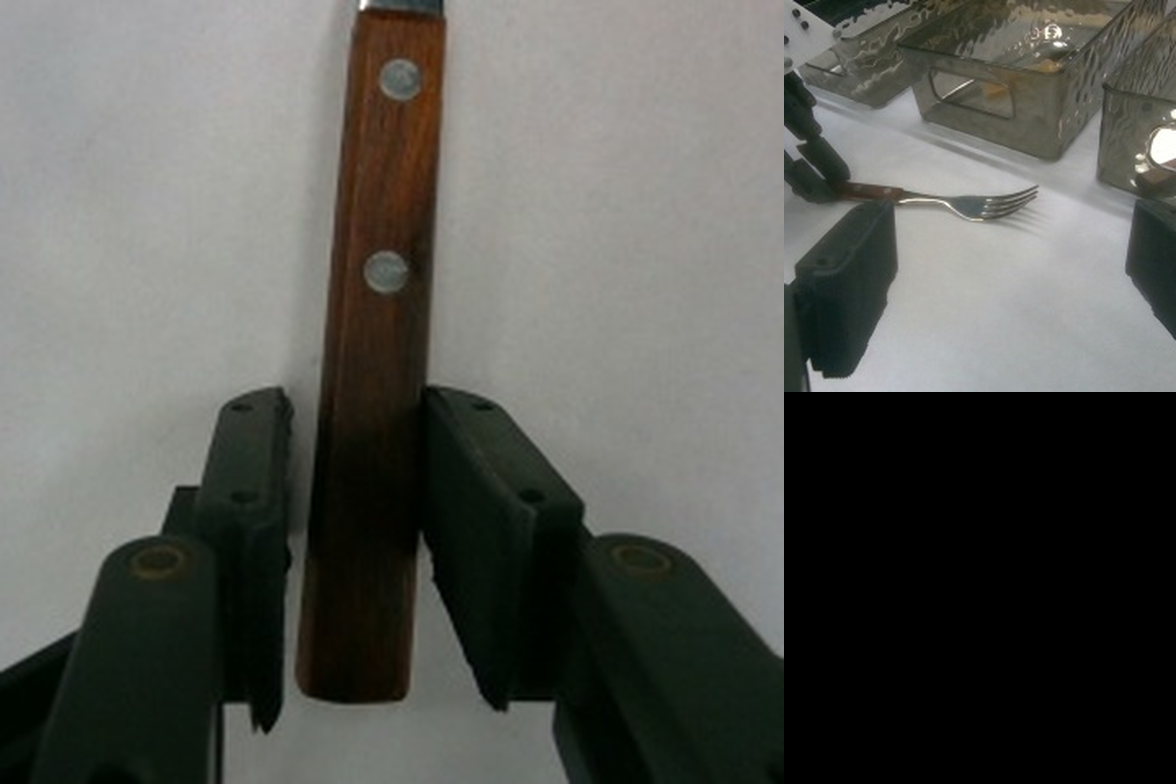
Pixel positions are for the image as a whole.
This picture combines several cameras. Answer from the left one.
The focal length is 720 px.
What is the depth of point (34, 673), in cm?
6.3
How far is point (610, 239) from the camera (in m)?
0.11
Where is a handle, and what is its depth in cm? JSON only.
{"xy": [375, 399], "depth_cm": 9.0}
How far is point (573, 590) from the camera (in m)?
0.07
